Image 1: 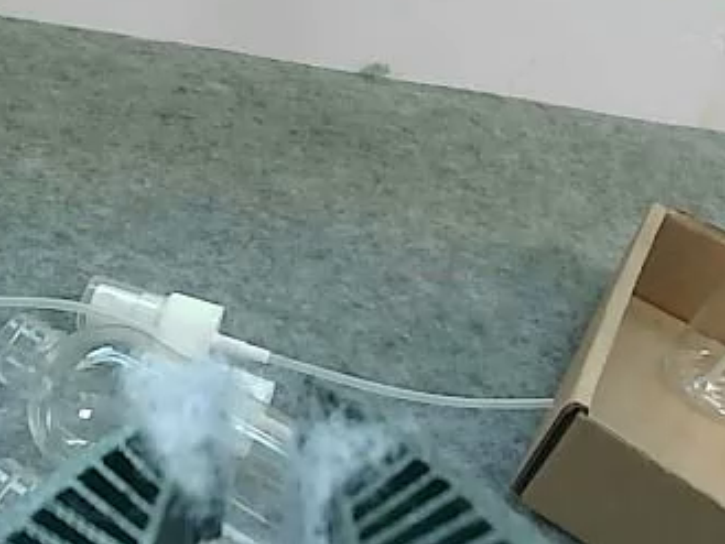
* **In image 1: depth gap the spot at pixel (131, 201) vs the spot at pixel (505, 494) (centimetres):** 4.9
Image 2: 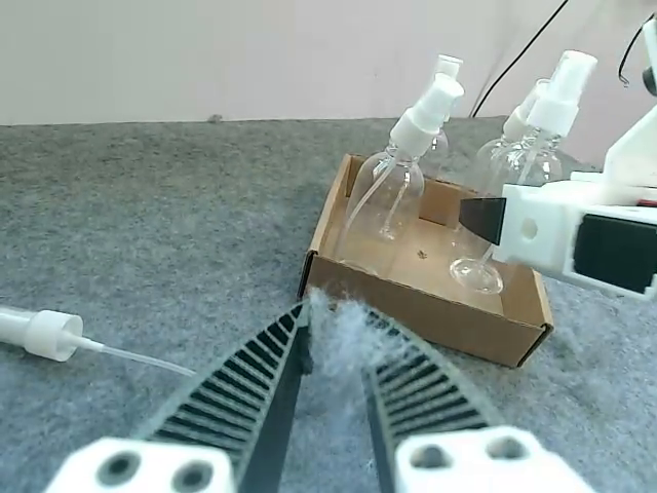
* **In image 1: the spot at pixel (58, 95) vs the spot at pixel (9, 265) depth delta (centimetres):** 8.7
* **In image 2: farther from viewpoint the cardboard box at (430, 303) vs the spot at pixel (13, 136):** spot at pixel (13, 136)
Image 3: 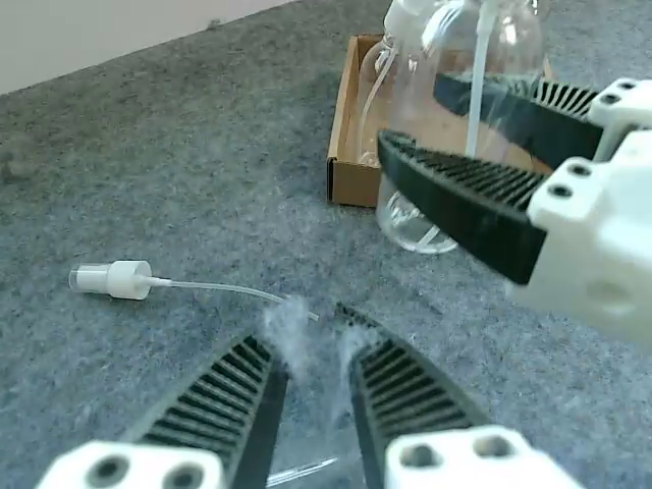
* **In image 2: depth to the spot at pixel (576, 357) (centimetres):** 32.0
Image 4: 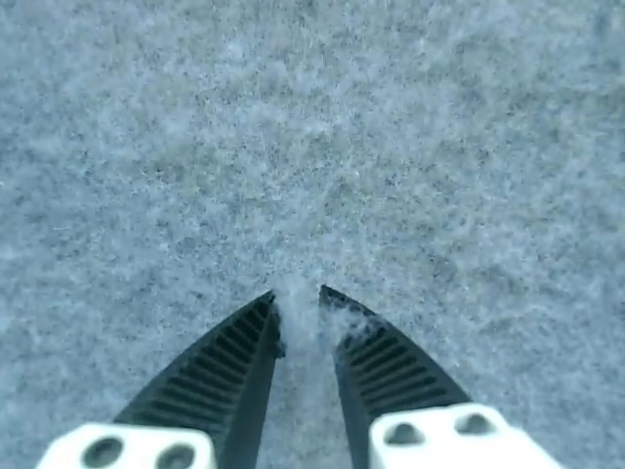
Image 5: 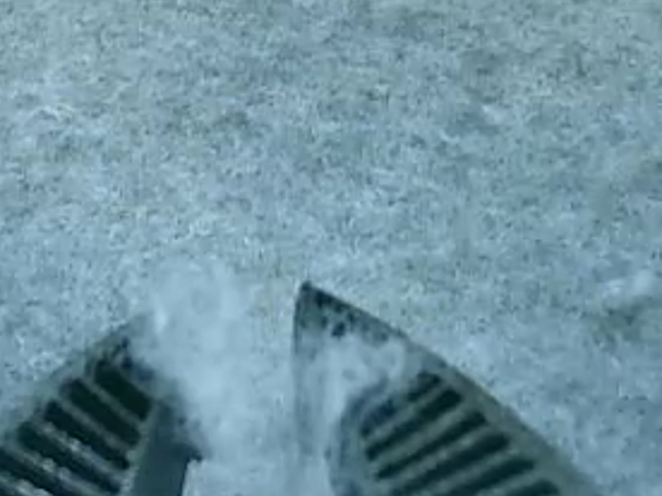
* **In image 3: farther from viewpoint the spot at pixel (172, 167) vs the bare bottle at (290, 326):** spot at pixel (172, 167)
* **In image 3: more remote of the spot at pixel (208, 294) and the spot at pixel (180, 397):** spot at pixel (208, 294)
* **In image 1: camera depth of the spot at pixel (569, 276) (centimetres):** 42.0
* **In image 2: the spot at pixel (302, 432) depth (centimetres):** 23.1
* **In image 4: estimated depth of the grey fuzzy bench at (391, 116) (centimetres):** 14.0
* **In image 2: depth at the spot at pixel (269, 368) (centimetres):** 10.7
